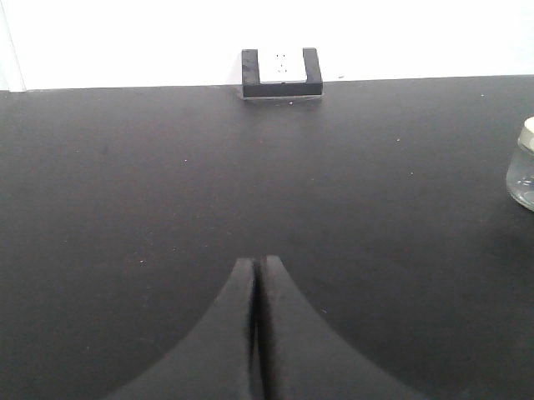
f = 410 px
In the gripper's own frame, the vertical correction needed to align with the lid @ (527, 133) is 2.9 cm down.
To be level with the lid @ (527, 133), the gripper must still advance 27.6 cm.
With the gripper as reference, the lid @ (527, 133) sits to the right.
